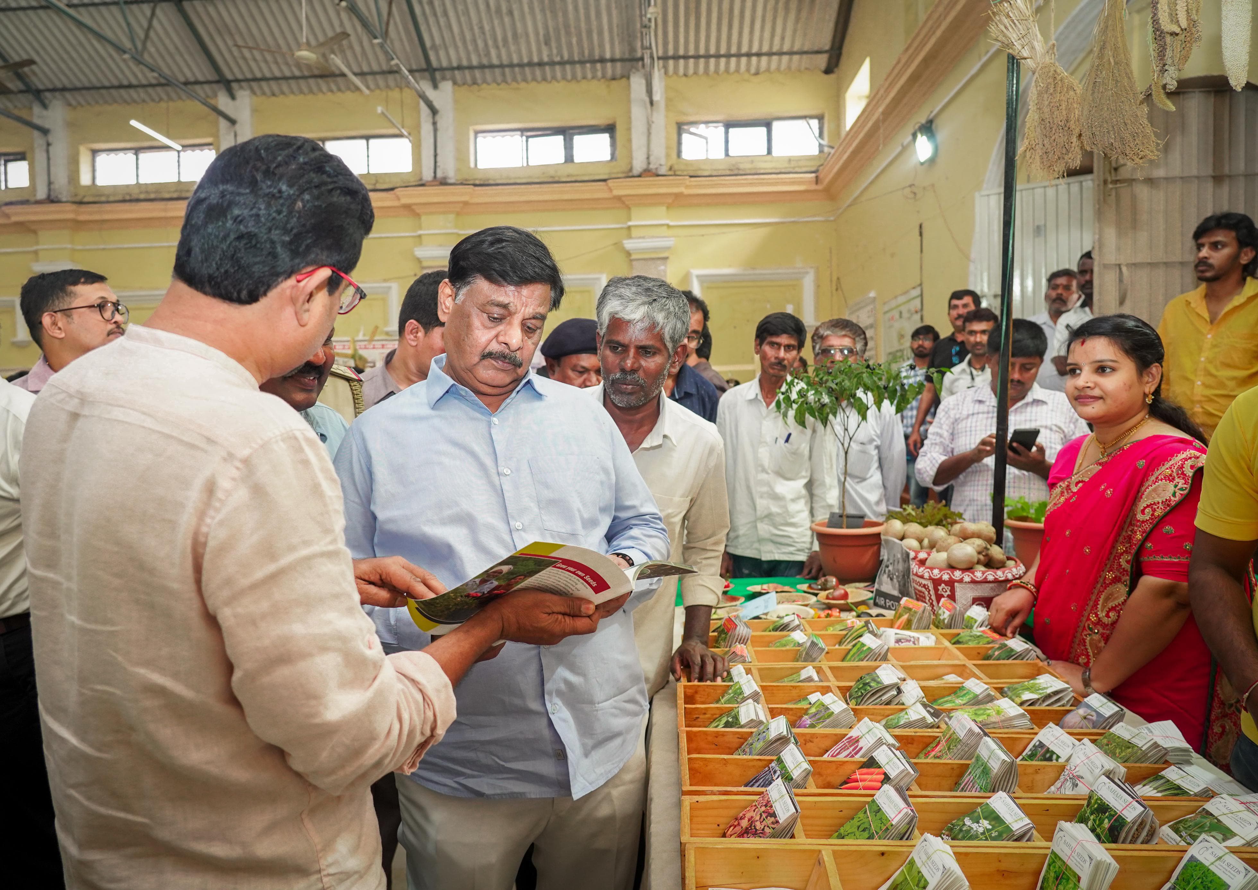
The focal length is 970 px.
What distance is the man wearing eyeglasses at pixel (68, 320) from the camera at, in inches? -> Maybe 98.6 inches.
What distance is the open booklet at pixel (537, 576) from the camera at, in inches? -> Maybe 47.4 inches.
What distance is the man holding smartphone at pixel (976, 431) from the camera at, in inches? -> Maybe 123.8 inches.
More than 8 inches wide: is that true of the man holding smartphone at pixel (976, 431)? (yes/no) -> yes
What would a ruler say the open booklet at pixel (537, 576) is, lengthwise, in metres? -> Estimated 0.352 metres.
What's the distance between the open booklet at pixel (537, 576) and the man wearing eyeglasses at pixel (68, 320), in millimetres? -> About 1930 millimetres apart.
